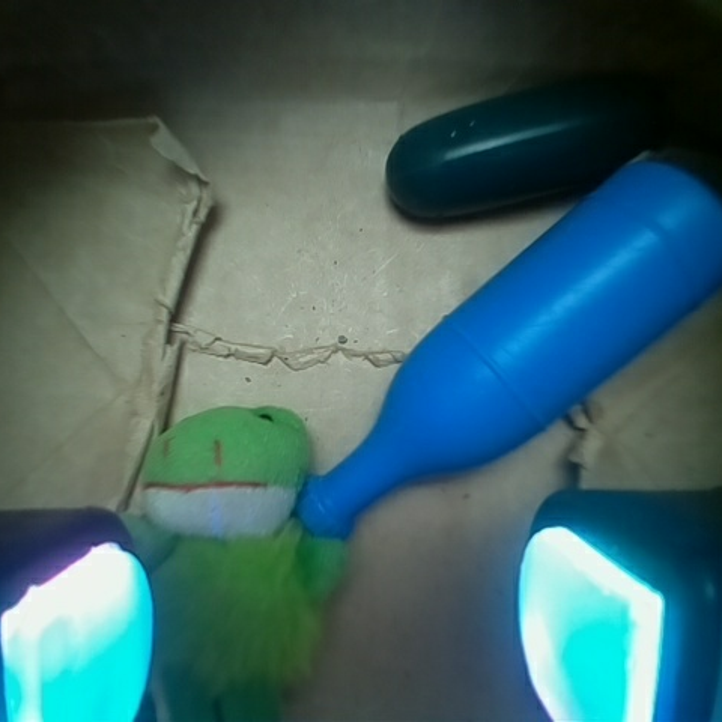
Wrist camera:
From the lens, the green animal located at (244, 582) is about 10 cm away.
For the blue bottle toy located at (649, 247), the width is 3 cm.
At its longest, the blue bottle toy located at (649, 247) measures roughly 11 cm.
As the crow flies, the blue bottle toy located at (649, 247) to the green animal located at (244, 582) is 10 cm.
